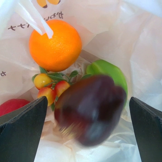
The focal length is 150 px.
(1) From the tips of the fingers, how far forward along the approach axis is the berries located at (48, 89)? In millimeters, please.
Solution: 35 mm.
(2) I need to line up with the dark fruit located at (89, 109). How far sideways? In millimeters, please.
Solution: Right by 2 mm.
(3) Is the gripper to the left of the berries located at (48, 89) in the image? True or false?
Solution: False.
